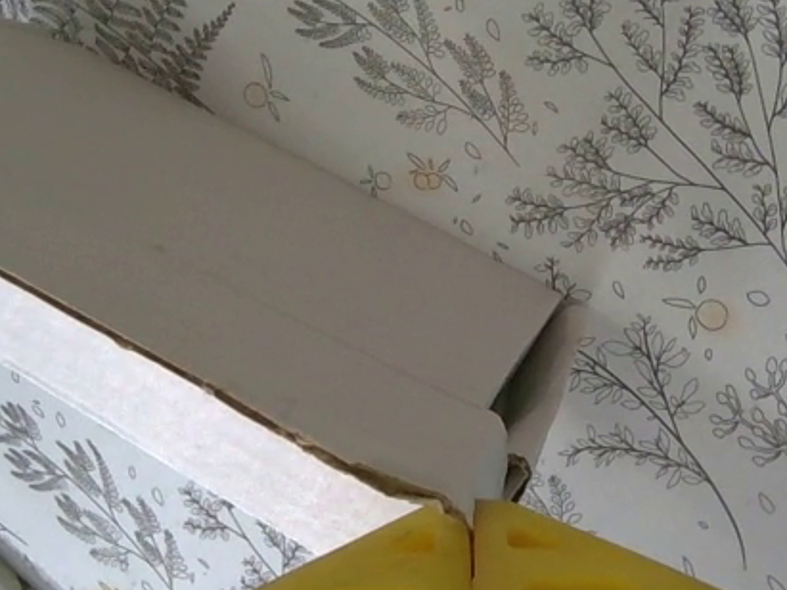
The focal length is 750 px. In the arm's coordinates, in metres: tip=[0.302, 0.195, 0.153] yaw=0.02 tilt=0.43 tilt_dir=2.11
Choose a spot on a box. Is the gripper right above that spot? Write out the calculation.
Box: pixel (330, 418)
Spot straight below the gripper: (563, 340)
Error right in the picture ≈ -0.021 m
Error up in the picture ≈ 0.013 m (as if seen from straight overhead; perspective puts the point's pixel below the landing spot)
Picture right, in the arm's axes = (cos(yaw), sin(yaw)) = (cos(0.02), sin(0.02)) = (1.000, 0.020)
Picture up, in the arm's axes = (-sin(yaw), cos(yaw)) = (-0.020, 1.000)
Move = error right × picture right + error up × picture up = -0.021 × (1.000, 0.020) + 0.013 × (-0.020, 1.000) = (-0.021, 0.013) m
New position = tip + move = (0.302, 0.195) + (-0.021, 0.013) = (0.281, 0.208) m
Length of the move = √((-0.021)² + 0.013²) = 0.025 m
Lined up (within 0.02 m)? 0.025 ≥ 0.02, so no
